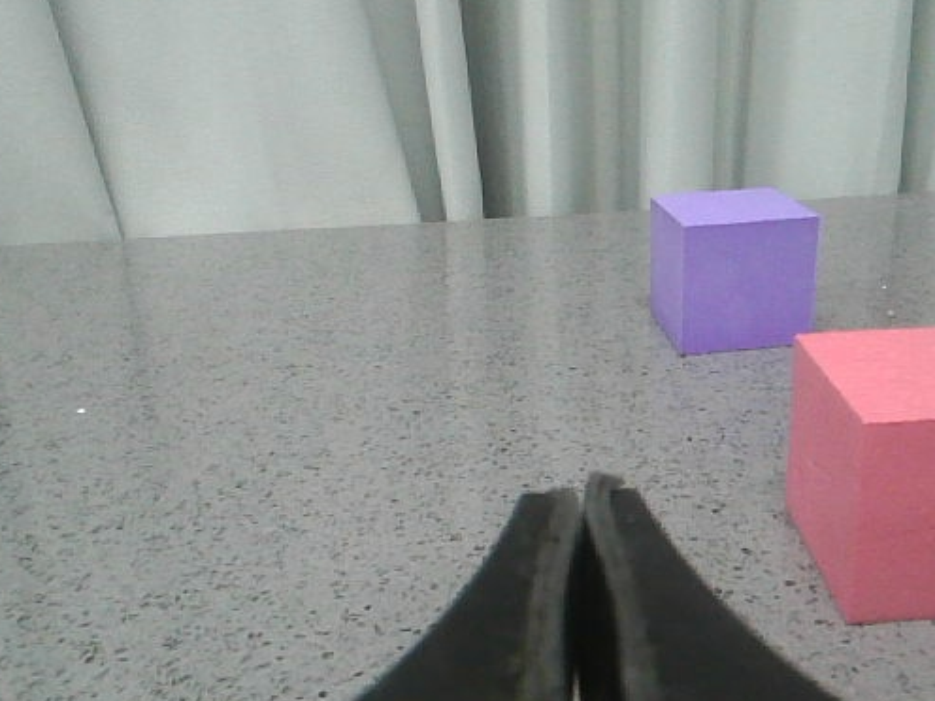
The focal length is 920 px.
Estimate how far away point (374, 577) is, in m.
0.266
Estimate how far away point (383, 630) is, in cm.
24.5
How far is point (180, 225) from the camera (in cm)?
63.1
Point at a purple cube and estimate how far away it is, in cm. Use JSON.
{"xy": [732, 251], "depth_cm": 39.6}
